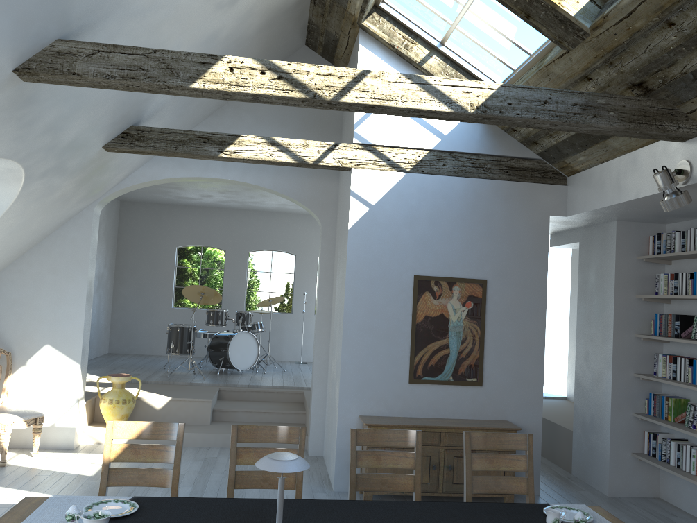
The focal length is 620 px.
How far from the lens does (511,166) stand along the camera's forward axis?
620 centimetres

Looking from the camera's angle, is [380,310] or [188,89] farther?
[380,310]

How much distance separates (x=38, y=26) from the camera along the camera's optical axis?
3.58m

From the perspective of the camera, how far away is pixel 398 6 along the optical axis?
19.3ft

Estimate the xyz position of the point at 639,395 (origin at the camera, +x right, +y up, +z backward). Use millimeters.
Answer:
(2940, -1350, -6217)

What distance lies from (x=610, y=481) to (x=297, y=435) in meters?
3.88

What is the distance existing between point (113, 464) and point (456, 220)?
14.0 feet

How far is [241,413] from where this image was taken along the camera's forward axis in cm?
794

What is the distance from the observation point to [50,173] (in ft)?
17.9

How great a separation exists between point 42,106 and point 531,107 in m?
3.42

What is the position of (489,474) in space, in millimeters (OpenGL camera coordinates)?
(1292, -1950, -5643)

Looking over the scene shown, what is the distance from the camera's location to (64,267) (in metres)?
6.84

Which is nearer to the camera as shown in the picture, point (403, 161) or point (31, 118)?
point (31, 118)

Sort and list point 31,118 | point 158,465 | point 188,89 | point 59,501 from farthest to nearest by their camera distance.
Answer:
1. point 158,465
2. point 31,118
3. point 188,89
4. point 59,501

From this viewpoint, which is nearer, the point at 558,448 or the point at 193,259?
the point at 558,448

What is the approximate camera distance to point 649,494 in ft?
20.3

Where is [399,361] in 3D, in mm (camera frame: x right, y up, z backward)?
(490, -968, -5945)

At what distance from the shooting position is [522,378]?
20.0ft

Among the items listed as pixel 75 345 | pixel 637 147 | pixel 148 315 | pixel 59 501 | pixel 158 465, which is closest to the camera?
pixel 59 501

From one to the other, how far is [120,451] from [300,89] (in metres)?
2.51

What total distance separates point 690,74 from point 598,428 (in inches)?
151

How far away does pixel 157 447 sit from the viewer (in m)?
3.77

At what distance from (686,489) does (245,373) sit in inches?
252
